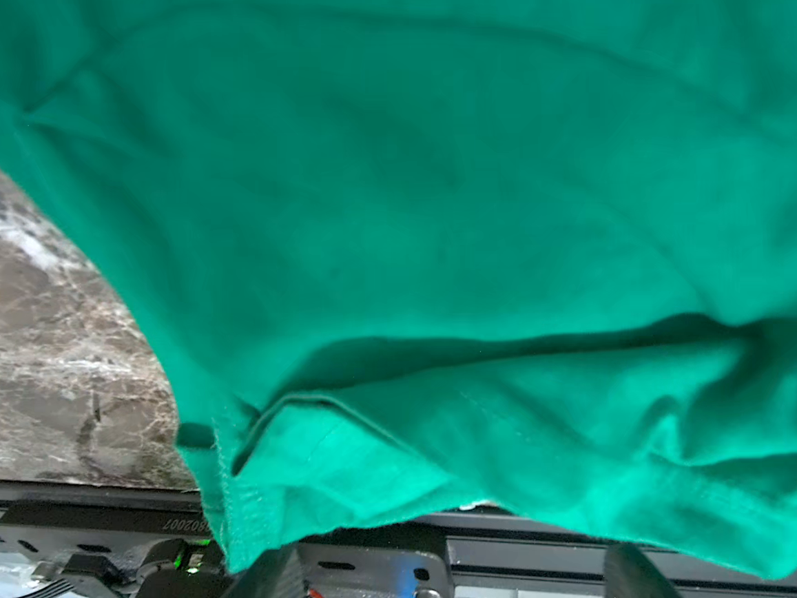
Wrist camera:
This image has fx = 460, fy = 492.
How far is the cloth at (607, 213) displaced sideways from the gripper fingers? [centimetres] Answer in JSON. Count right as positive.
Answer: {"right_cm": 3.2}
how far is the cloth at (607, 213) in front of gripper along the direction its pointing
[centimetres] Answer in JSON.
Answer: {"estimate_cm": 2.7}
